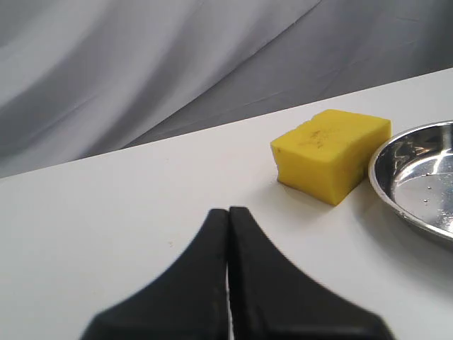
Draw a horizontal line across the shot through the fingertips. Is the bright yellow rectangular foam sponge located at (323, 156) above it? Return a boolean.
True.

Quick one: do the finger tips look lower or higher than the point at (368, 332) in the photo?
The finger tips are higher in the photo.

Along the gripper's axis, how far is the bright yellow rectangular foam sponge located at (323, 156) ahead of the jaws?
Only counting the approach direction, the bright yellow rectangular foam sponge located at (323, 156) is forward of the fingertip plane by 26.3 centimeters.

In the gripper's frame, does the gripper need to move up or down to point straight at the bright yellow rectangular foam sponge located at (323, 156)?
In gripper coordinates, pointing straight at the bright yellow rectangular foam sponge located at (323, 156) requires the gripper to move down.

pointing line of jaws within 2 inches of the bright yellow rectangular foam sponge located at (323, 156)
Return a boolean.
false

